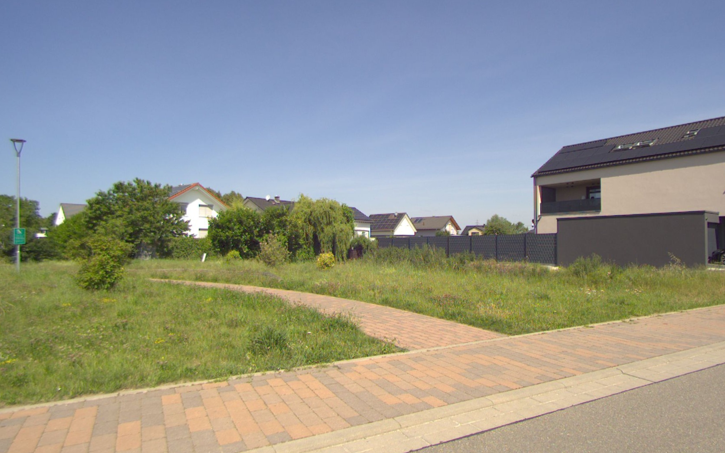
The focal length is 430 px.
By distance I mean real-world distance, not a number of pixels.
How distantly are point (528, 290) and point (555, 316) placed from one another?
2715 mm

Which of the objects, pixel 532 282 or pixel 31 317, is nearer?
pixel 31 317

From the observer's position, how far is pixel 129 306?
8253 mm

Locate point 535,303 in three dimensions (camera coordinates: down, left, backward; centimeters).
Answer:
(144, -336, -819)

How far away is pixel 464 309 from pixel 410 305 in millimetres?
1383

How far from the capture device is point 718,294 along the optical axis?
10.5 metres

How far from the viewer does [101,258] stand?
11.3 metres

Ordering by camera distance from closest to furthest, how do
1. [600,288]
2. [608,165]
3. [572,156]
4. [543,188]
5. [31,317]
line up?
1. [31,317]
2. [600,288]
3. [608,165]
4. [572,156]
5. [543,188]

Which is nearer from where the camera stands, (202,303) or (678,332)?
(678,332)

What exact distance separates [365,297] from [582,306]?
4.58 meters

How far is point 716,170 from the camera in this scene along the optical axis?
79.4ft

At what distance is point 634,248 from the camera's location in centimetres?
2527

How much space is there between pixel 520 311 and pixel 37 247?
33199 millimetres

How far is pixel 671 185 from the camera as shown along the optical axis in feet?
84.6

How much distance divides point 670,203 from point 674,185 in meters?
1.09

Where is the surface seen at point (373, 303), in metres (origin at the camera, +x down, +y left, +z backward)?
(1.63, -0.23, -9.28)

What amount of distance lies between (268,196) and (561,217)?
48229mm

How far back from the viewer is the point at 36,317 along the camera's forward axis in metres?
7.30

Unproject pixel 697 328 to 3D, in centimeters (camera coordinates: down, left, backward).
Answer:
(159, -546, -683)

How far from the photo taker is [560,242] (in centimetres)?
2893

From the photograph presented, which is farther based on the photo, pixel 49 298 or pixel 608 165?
pixel 608 165

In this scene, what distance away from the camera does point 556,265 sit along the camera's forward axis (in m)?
27.5

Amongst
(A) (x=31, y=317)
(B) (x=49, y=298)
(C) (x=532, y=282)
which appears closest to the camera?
(A) (x=31, y=317)
